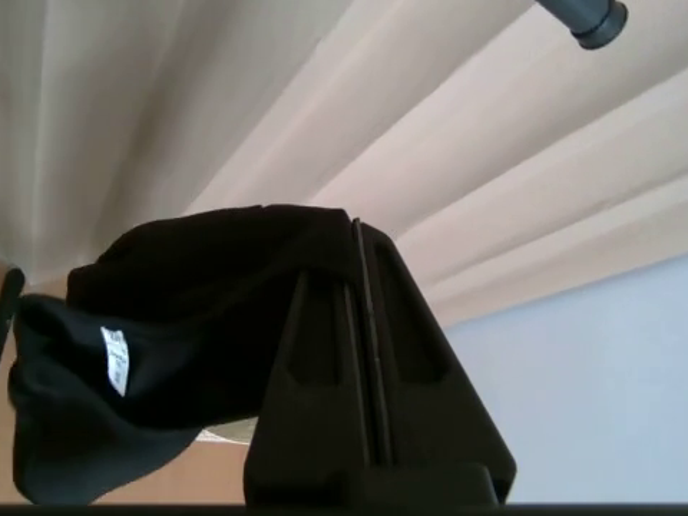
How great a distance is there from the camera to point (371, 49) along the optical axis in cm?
51.0

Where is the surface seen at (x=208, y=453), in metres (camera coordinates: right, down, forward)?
(-0.359, 0.518, 1.209)

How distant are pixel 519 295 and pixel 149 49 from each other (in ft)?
2.73

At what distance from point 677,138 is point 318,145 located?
17.69 inches

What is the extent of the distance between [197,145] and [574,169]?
521mm

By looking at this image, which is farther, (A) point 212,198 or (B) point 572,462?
(B) point 572,462

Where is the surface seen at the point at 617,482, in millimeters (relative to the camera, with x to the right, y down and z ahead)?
(485, 400, 857)

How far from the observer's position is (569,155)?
63.0 centimetres

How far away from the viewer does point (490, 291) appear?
1.03 metres

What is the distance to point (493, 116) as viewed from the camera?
578 millimetres

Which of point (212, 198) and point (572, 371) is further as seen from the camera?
point (572, 371)

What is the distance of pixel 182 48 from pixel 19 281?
83.6cm

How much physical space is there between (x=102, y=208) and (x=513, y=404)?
0.97 metres

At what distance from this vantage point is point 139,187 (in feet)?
2.59

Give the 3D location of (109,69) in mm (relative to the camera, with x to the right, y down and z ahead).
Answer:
(-282, -227, 540)

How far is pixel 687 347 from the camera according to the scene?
0.81 meters

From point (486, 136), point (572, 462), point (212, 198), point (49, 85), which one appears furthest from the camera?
point (572, 462)

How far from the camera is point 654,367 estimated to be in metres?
0.84

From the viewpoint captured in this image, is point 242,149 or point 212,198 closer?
point 242,149

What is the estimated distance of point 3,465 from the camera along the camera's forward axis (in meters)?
0.95

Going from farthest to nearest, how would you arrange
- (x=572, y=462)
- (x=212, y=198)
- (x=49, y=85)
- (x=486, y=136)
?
1. (x=572, y=462)
2. (x=212, y=198)
3. (x=486, y=136)
4. (x=49, y=85)

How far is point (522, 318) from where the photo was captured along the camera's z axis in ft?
3.54

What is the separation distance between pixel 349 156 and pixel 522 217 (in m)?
0.31
